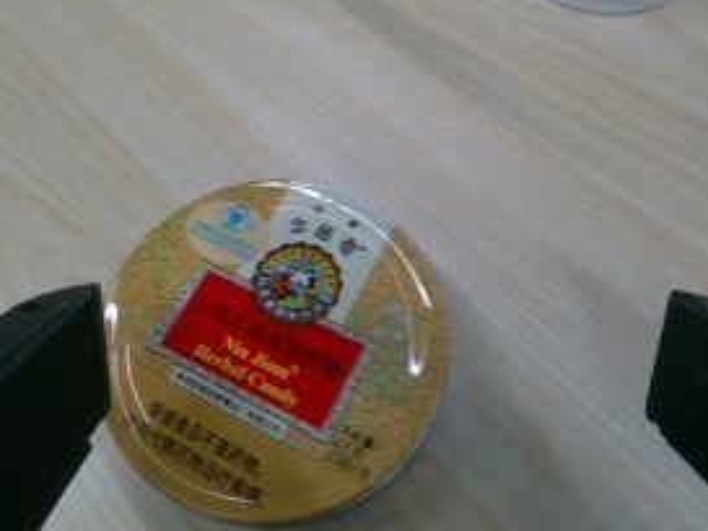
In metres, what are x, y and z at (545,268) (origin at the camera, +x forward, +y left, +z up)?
(0.141, -0.047, -0.001)

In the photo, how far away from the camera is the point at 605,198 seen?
0.15 m

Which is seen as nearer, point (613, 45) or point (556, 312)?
point (556, 312)

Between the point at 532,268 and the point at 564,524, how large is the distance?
5.7 centimetres

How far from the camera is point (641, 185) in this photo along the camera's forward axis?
0.493 feet

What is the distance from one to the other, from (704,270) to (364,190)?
85mm

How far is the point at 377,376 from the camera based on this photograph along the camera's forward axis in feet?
0.35

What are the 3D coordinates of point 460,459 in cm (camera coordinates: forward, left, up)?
(12.2, -2.3, -4.2)

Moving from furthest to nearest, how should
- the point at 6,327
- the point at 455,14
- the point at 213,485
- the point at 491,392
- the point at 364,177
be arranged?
the point at 455,14
the point at 364,177
the point at 491,392
the point at 213,485
the point at 6,327

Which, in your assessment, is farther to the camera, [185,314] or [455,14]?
[455,14]

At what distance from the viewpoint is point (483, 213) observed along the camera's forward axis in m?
0.15

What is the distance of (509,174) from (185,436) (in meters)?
0.10

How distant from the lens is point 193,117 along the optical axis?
0.16 meters

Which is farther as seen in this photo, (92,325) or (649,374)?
(649,374)

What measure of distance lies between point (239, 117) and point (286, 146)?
1.7 centimetres

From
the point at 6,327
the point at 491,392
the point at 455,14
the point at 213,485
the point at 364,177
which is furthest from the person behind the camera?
the point at 455,14

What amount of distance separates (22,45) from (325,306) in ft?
0.47

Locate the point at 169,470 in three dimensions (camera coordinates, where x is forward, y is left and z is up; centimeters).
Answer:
(10.0, 3.3, -3.7)

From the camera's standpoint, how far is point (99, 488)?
12.0cm

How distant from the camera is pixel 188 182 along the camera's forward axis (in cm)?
15.2

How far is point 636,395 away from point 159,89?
15.1 cm

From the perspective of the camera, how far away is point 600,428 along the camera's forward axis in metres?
0.12

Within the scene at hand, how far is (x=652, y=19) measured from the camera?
0.572 feet
